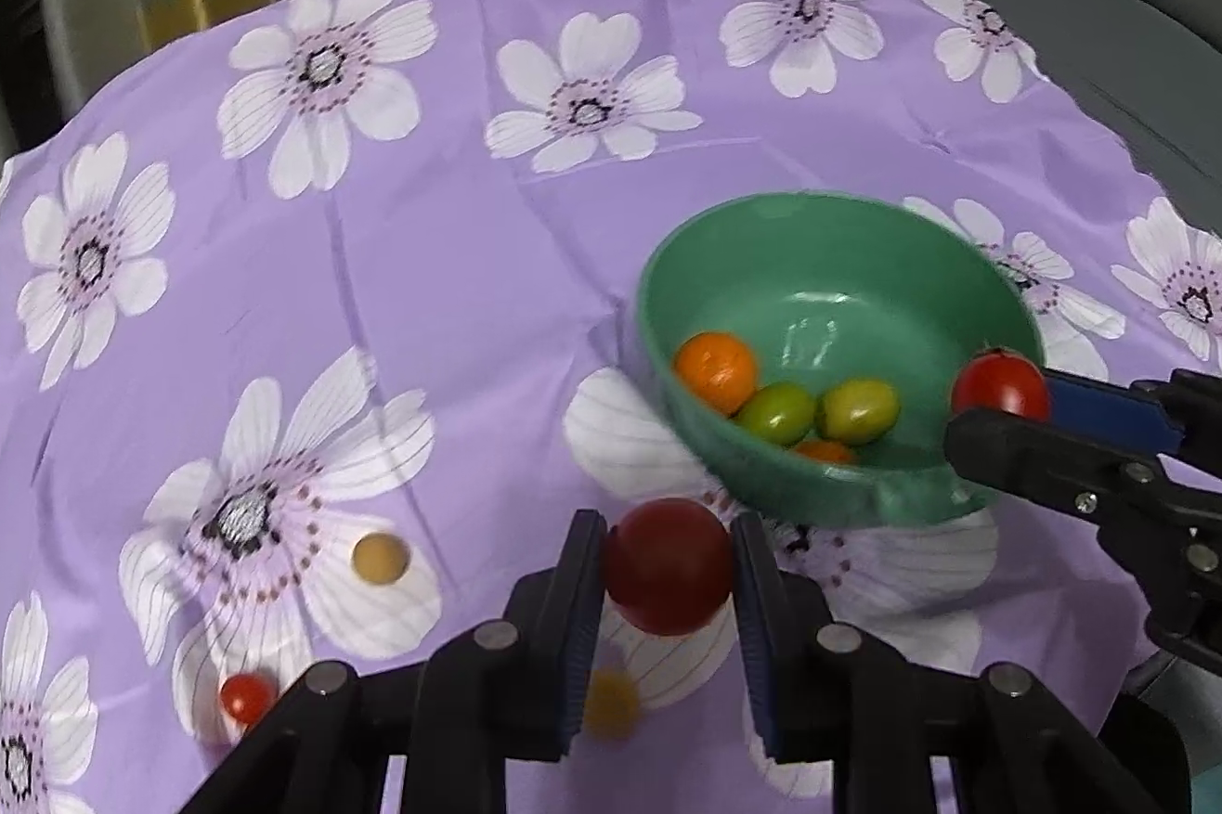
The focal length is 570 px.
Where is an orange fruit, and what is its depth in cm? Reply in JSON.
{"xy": [716, 371], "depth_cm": 28.2}
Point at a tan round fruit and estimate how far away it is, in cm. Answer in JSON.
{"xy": [379, 557], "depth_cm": 23.1}
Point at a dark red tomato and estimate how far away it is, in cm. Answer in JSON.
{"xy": [667, 566], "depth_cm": 10.2}
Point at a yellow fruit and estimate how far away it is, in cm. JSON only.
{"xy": [611, 704], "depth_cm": 19.1}
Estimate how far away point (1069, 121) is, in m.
0.496
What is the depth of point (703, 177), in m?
0.477
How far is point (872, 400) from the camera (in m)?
0.275
